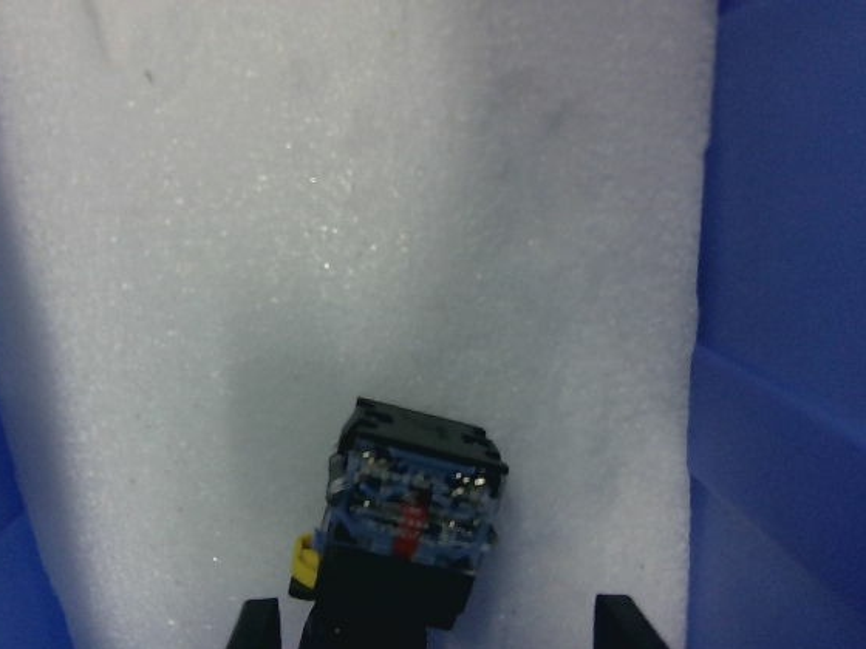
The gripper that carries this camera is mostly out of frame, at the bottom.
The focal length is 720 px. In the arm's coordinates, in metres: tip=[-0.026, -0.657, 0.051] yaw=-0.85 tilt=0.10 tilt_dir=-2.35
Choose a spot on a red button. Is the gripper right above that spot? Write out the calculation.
Red button: at (405, 543)
Where the gripper would land: (434, 630)
Error right in the image ~ -0.006 m
Error up in the image ~ 0.024 m
Image right, in the arm's axes = (cos(yaw), sin(yaw)) = (cos(-0.85), sin(-0.85)) = (0.660, -0.751)
Image up, in the arm's axes = (-sin(yaw), cos(yaw)) = (0.751, 0.660)
Move = error right * image right + error up * image up = -0.006 * (0.660, -0.751) + 0.024 * (0.751, 0.660) = (0.014, 0.020) m
Target = tip + move = (-0.026, -0.657) + (0.014, 0.020) = (-0.012, -0.637) m
Length of the move = sqrt(0.014**2 + 0.020**2) = 0.024 m
Lined up (within 0.02 m)? 0.024 >= 0.02, so no
